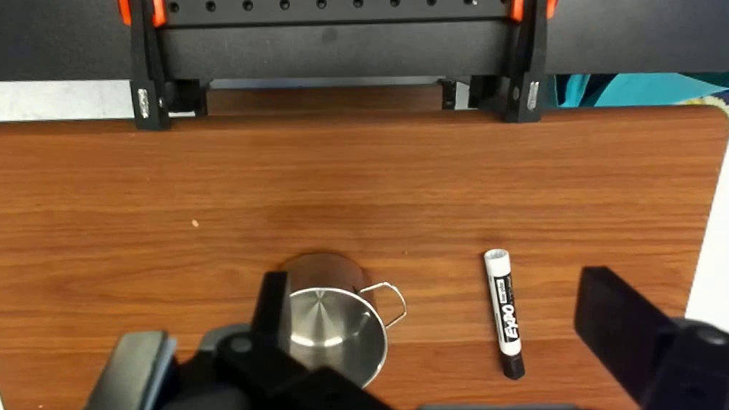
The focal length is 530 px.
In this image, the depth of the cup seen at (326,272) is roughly 0.390 m.
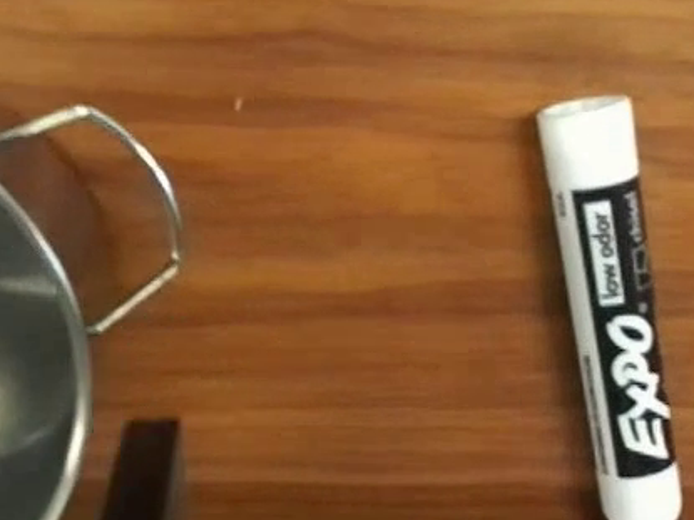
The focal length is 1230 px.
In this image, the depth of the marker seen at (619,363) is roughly 0.264 m.
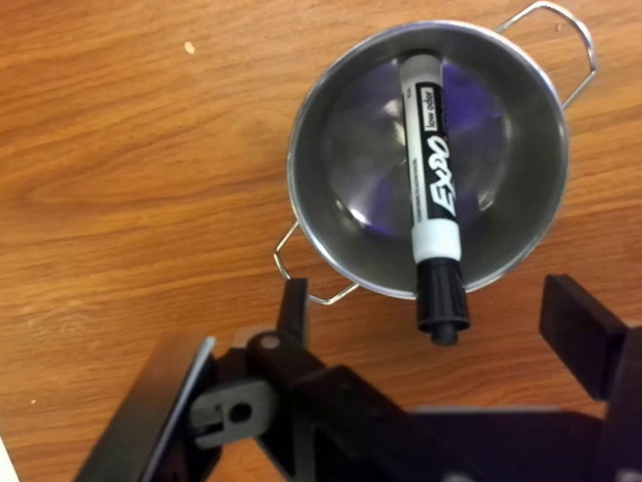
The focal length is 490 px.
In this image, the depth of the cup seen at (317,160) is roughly 0.222 m.
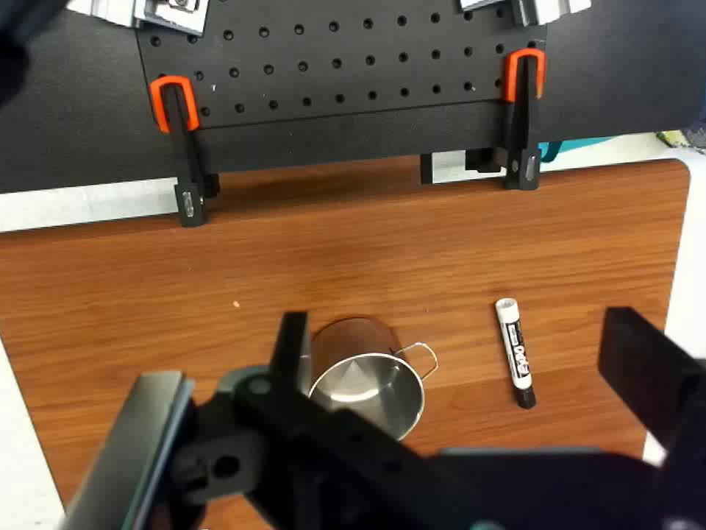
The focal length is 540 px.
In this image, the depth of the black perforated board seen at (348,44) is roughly 0.400 m.
